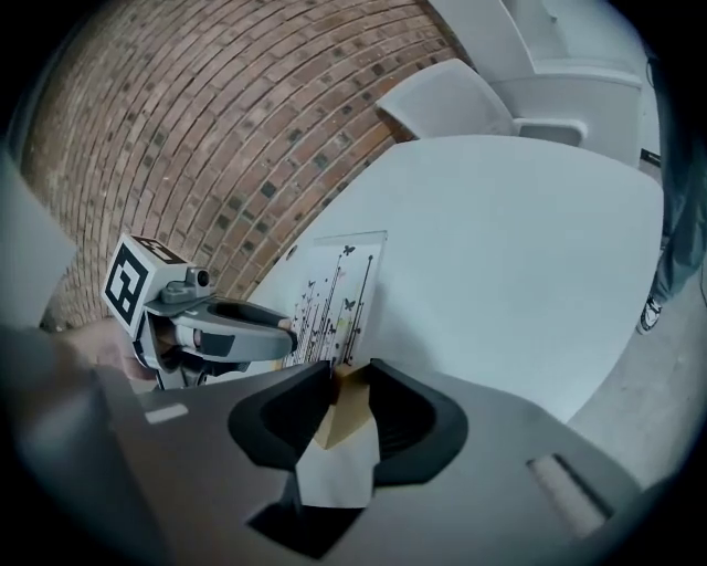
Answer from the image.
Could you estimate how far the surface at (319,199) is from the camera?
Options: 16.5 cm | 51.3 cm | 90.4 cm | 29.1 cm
51.3 cm
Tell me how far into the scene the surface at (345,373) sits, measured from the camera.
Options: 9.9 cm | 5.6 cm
9.9 cm
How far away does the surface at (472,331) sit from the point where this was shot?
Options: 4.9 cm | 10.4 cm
10.4 cm
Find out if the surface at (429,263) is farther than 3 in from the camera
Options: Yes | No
Yes
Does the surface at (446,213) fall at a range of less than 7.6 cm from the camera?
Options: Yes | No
No
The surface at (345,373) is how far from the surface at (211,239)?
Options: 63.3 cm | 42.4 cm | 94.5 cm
63.3 cm
